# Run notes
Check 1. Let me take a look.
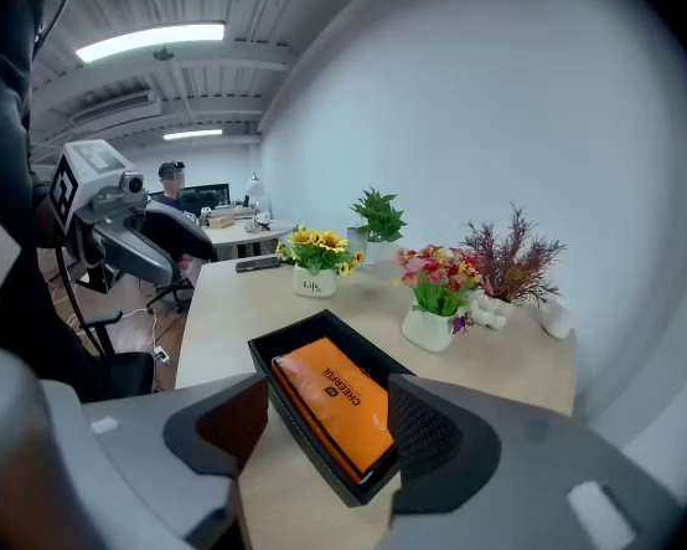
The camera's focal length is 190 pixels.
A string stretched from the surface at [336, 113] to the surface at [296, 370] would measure 1913 millimeters.
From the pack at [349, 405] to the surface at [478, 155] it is 980 millimeters.
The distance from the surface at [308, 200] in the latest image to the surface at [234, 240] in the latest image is 1206 millimeters.
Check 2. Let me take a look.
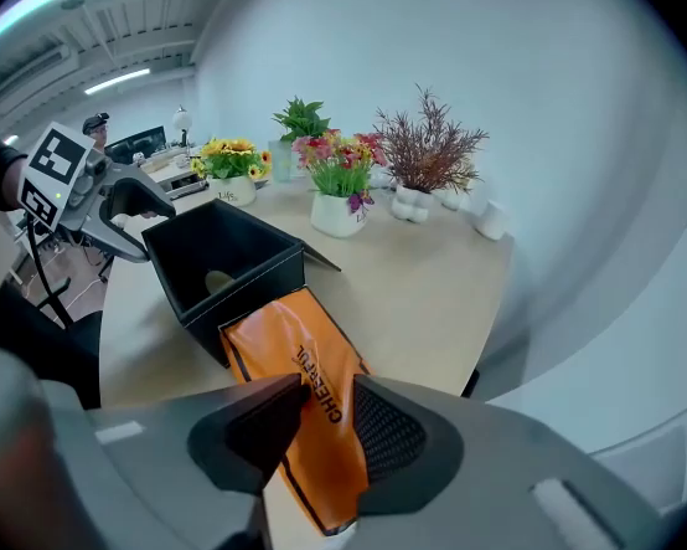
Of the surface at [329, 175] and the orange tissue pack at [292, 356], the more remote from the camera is the surface at [329, 175].
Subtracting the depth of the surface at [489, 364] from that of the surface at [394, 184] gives -118 millimeters.
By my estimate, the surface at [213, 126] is 2089 millimeters from the camera.
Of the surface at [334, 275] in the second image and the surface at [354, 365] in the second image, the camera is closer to the surface at [354, 365] in the second image.
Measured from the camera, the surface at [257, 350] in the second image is 119 millimeters away.
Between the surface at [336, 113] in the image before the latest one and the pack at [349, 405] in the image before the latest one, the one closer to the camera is the pack at [349, 405] in the image before the latest one.
